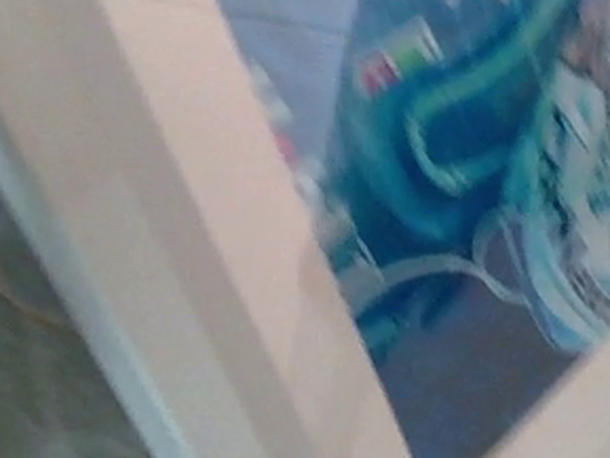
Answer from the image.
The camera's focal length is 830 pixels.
Is the distance from the camera to the point at [450, 264] smaller than the distance from the camera to the point at [218, 323]?
[A] No [B] Yes
[A]
Please determine whether the point at [174, 279] is closer to the camera than the point at [600, 165].
[A] No [B] Yes
[B]
How far is the point at [159, 129] from where the picture was taken?
[A] 148 millimetres [B] 69 millimetres
[A]
Find the distance between the point at [191, 140] and the camera.
[A] 78 millimetres [B] 40 millimetres [C] 20 millimetres [D] 152 millimetres
[D]
Distance of the point at [174, 279] relative to the point at [450, 264]?
[A] 103 millimetres [B] 69 millimetres [C] 46 millimetres [D] 154 millimetres
[B]
